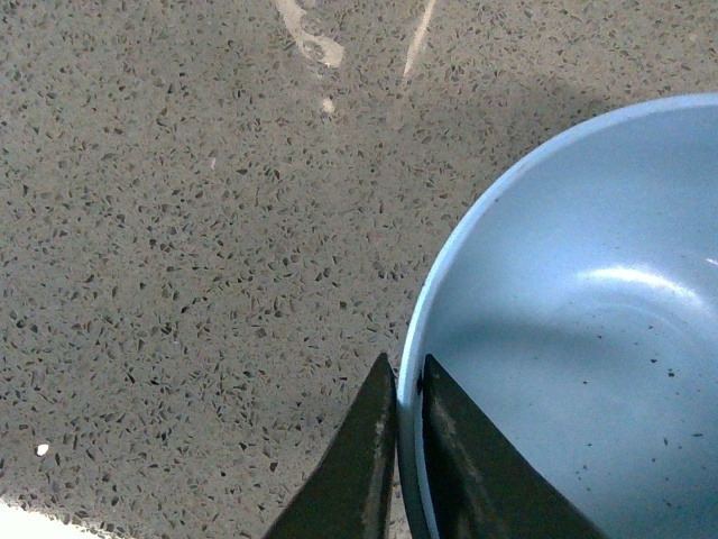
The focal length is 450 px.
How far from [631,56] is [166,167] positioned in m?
0.173

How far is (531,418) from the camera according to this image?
0.126 metres

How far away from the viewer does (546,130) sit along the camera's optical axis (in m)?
0.157

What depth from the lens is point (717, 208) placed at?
114 mm

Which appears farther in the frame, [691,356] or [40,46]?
[40,46]

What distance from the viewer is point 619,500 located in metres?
0.123

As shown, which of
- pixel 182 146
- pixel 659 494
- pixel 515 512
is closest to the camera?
pixel 515 512

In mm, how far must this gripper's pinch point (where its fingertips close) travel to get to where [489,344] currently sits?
35

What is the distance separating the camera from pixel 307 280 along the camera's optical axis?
0.143m

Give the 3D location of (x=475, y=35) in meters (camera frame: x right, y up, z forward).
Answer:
(0.043, 0.089, 0.165)

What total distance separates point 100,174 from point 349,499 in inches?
5.42

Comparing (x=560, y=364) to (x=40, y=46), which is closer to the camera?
(x=560, y=364)

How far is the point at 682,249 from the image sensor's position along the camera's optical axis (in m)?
0.123

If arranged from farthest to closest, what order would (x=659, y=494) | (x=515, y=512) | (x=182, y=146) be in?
(x=182, y=146) → (x=659, y=494) → (x=515, y=512)

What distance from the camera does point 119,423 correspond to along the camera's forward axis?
0.132 m

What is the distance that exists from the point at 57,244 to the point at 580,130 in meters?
0.152

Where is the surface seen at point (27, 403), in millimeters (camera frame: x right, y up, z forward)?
(-99, -38, 132)

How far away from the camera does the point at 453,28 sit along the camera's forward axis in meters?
0.165

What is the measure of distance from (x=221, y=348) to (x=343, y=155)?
75mm

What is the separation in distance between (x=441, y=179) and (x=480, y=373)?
6.6 cm

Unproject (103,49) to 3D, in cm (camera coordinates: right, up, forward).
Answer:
(-9.1, 8.1, 15.8)

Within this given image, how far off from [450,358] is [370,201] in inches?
2.34

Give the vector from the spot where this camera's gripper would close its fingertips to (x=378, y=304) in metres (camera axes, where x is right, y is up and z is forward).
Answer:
(-0.003, 0.012, 0.040)

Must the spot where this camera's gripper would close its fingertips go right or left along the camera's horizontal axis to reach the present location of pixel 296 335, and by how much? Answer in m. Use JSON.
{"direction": "left", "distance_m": 0.028}

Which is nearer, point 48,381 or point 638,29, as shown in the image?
point 48,381

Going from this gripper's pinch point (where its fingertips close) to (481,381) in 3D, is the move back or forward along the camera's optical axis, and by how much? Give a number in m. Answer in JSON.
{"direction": "forward", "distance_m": 0.022}

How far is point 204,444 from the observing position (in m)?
0.132
